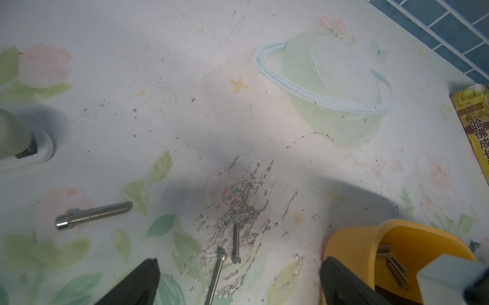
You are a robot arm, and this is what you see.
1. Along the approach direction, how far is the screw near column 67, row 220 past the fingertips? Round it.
about 4 centimeters
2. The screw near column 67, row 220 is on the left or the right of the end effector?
left
